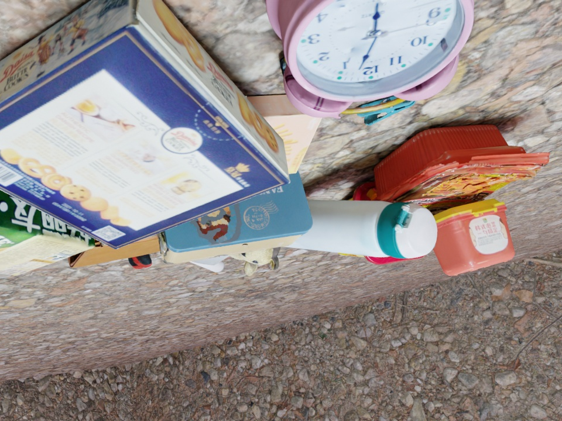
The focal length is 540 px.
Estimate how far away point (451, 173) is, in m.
0.611
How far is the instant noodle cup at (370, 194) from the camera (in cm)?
79.3
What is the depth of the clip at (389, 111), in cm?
51.5
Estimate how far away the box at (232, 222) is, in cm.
61.4
